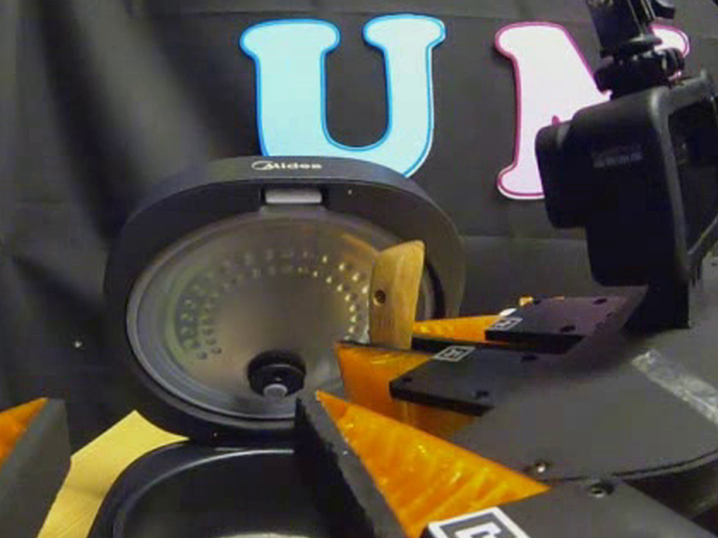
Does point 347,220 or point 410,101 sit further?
point 410,101

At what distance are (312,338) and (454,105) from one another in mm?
575

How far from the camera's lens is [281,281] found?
371mm

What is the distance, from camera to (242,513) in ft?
1.356

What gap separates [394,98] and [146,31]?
448mm

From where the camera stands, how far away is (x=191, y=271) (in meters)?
0.339

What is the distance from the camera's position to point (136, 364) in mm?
375

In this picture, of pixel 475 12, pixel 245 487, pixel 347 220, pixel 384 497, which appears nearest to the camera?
pixel 384 497

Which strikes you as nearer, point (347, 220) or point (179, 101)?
point (347, 220)

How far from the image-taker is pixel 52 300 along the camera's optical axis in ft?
2.984

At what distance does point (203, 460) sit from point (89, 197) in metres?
0.677

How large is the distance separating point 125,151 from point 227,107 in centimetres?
19.4

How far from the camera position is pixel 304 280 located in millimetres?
372

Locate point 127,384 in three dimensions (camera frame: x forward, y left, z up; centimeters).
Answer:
(38.7, 16.7, -10.7)

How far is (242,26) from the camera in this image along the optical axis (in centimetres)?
79.6

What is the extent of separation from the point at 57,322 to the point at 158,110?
0.497m

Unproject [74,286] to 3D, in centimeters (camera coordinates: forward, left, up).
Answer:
(90.2, 50.7, -5.4)

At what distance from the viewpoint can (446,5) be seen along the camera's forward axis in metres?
0.793

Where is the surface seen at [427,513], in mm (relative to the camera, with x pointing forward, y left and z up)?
(99, -17, -55)

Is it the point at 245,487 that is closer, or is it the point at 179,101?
the point at 245,487

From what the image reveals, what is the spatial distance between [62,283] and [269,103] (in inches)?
20.95

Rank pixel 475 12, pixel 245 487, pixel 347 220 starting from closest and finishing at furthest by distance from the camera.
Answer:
1. pixel 347 220
2. pixel 245 487
3. pixel 475 12

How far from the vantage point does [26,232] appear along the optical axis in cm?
88.1
